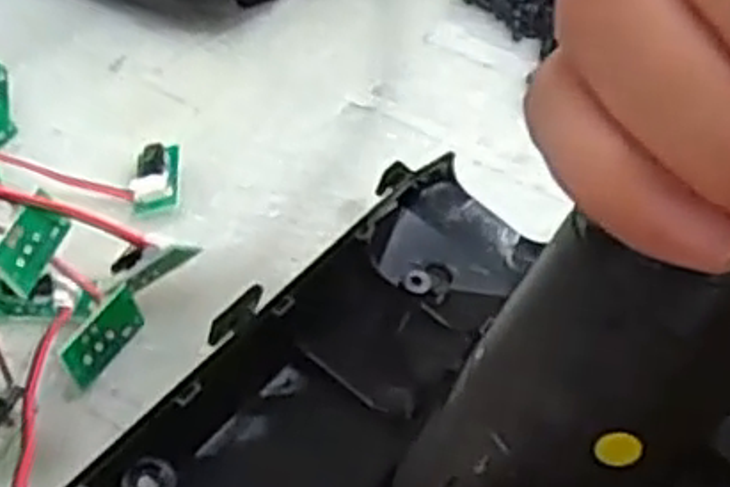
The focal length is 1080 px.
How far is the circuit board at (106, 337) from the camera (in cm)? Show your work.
Endpoints: (135, 296), (69, 376)
Physical span ≈ 2.8 cm
Apparent span = sqrt((135 - 69)^2 + (376 - 296)^2) = 104 px
Depth = focal length * physical span / apparent span = 1080 * 2.8 / 104 = 29.1 cm
